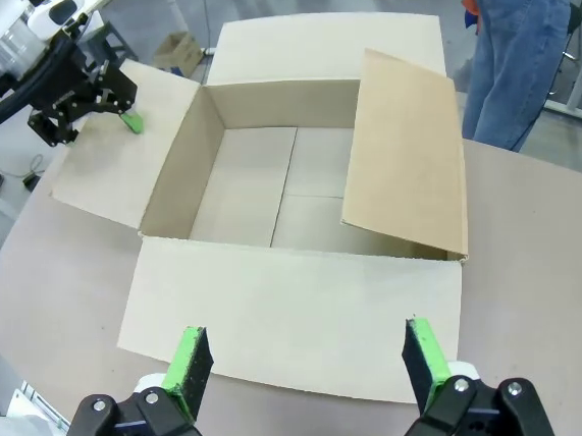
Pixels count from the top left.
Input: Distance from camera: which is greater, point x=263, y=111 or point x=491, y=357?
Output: point x=263, y=111
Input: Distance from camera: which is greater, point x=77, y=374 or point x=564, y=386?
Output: point x=77, y=374
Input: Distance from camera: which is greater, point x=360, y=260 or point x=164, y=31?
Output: point x=164, y=31
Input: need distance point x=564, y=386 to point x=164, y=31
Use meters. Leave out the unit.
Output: 2.972
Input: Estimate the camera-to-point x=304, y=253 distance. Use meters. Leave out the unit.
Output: 0.350
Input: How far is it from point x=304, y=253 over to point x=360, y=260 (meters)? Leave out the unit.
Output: 0.054
